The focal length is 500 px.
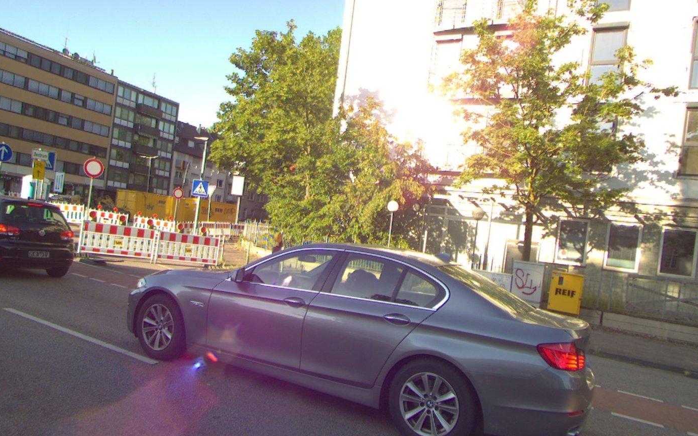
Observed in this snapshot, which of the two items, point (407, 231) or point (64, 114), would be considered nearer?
point (407, 231)

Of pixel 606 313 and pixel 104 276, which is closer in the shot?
pixel 104 276

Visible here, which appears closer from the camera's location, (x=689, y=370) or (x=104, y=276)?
(x=689, y=370)

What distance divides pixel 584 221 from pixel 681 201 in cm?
288

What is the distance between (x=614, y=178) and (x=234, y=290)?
661 inches

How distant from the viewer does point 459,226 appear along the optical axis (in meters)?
20.0

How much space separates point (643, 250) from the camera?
681 inches

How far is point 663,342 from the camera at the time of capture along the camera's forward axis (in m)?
11.8

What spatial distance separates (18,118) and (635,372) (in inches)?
2572

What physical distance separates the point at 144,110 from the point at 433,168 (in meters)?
62.6

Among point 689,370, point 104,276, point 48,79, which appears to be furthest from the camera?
point 48,79

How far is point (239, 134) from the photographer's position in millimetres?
23123

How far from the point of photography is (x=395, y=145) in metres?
21.5

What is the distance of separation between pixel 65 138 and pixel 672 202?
6470 centimetres

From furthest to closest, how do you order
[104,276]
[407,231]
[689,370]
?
[407,231] → [104,276] → [689,370]

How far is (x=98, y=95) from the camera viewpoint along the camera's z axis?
213 feet

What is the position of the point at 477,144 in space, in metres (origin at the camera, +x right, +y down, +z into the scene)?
(4.04, -2.23, 16.11)

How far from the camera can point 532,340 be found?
3.63 metres

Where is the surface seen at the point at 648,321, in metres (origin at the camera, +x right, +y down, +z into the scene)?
(7.23, 2.41, 12.36)

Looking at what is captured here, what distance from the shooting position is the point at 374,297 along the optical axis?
15.0 ft

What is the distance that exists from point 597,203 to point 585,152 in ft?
8.73

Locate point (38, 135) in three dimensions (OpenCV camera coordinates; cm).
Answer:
(-3929, -1003, 6138)

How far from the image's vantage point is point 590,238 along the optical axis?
18015 mm
